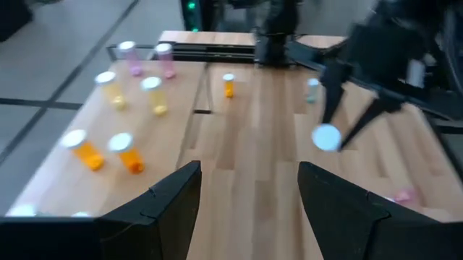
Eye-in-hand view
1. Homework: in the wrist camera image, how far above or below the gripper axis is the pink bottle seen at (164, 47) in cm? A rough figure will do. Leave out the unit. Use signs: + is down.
-6
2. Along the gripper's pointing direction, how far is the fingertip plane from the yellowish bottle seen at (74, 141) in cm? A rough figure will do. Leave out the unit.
16
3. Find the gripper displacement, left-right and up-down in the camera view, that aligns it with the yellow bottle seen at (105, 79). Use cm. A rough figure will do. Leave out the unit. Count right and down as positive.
(-21, -1)
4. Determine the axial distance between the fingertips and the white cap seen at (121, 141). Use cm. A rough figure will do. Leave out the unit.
16
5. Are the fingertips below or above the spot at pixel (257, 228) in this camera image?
above
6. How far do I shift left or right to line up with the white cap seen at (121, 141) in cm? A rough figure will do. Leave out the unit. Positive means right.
-14
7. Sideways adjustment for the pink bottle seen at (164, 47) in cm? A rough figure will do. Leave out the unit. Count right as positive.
-13
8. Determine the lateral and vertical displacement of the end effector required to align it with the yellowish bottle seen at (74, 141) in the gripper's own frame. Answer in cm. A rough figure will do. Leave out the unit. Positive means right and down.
(-20, 5)
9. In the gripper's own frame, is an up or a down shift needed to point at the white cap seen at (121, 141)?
down
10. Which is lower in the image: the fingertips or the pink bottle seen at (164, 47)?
the fingertips
